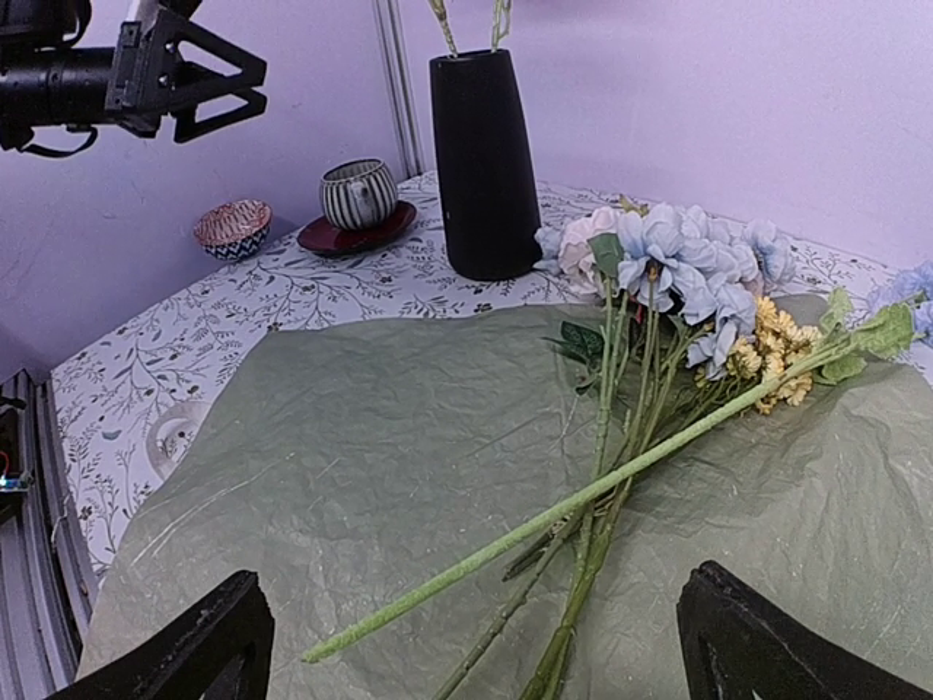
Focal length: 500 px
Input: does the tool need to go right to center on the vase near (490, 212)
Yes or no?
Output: Yes
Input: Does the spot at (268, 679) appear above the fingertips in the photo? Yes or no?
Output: No
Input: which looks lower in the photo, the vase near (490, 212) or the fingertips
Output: The fingertips
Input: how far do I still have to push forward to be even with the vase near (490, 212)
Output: About 38.3cm
